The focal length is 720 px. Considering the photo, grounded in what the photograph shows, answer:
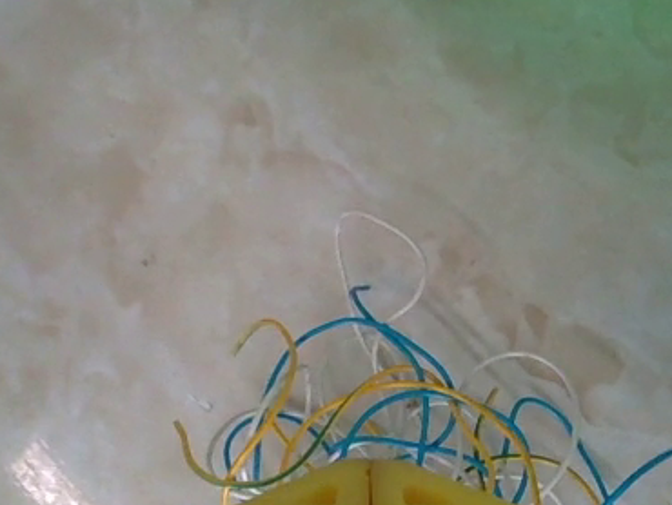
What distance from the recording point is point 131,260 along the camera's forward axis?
0.889 feet

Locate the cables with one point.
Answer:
[400, 413]

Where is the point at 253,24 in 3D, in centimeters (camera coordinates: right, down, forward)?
(-3.3, -9.2, 28.5)

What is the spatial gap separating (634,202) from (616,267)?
25 mm

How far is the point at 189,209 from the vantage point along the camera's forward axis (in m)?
0.27

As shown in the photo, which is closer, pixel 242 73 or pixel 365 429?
pixel 365 429

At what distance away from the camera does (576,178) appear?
258 millimetres

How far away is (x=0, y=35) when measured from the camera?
0.973 feet

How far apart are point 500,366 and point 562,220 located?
2.25 inches

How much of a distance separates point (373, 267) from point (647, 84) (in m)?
0.12

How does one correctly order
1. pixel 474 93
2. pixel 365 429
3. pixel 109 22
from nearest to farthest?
1. pixel 365 429
2. pixel 474 93
3. pixel 109 22

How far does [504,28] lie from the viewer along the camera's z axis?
0.895 feet

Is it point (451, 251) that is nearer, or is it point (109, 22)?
point (451, 251)

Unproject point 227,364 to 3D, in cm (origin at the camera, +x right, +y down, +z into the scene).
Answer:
(-3.8, 4.0, 25.9)

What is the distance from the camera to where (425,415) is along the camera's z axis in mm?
247

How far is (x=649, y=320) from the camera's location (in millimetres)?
246

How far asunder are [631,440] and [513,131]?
117 millimetres

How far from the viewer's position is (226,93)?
0.28 metres
